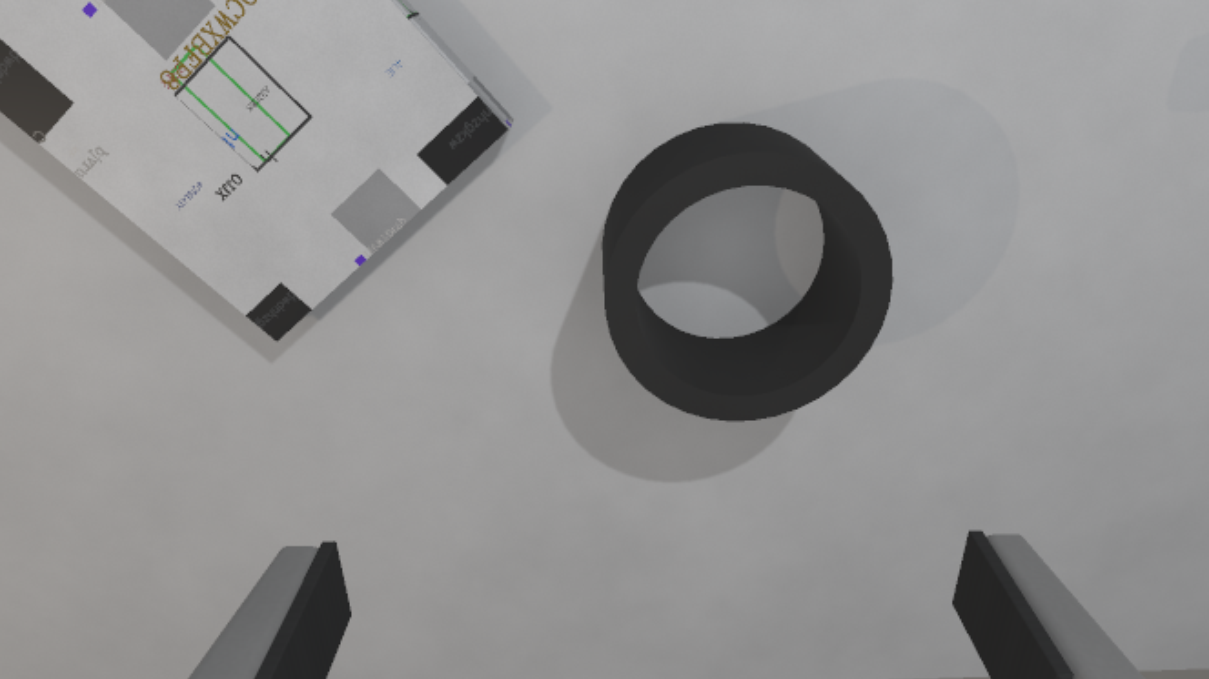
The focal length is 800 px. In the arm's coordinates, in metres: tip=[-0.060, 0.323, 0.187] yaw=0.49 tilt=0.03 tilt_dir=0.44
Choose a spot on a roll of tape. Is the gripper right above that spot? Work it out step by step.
Roll of tape: pixel (780, 348)
Spot straight below the gripper: (622, 283)
Error right in the picture ≈ 0.061 m
Error up in the picture ≈ -0.038 m
Picture right, in the arm's axes = (cos(yaw), sin(yaw)) = (cos(0.49), sin(0.49)) = (0.882, 0.471)
Picture up, in the arm's axes = (-sin(yaw), cos(yaw)) = (-0.471, 0.882)
Move = error right × picture right + error up × picture up = 0.061 × (0.882, 0.471) + (-0.038) × (-0.471, 0.882) = (0.072, -0.005) m
Goal = tip + move = (-0.060, 0.323) + (0.072, -0.005) = (0.012, 0.318) m
Length of the move = √(0.072² + (-0.005)²) = 0.072 m
Lined up (within 0.02 m)? 0.072 ≥ 0.02, so no
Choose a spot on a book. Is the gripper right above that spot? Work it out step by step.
Book: pixel (203, 81)
Spot straight below the gripper: (622, 283)
Error right in the picture ≈ -0.134 m
Error up in the picture ≈ 0.060 m
Picture right, in the arm's axes = (cos(yaw), sin(yaw)) = (cos(0.49), sin(0.49)) = (0.882, 0.471)
Picture up, in the arm's axes = (-sin(yaw), cos(yaw)) = (-0.471, 0.882)
Move = error right × picture right + error up × picture up = -0.134 × (0.882, 0.471) + 0.060 × (-0.471, 0.882) = (-0.146, -0.010) m
Goal = tip + move = (-0.060, 0.323) + (-0.146, -0.010) = (-0.206, 0.313) m
Length of the move = √((-0.146)² + (-0.010)²) = 0.146 m
Lined up (within 0.02 m)? 0.146 ≥ 0.02, so no
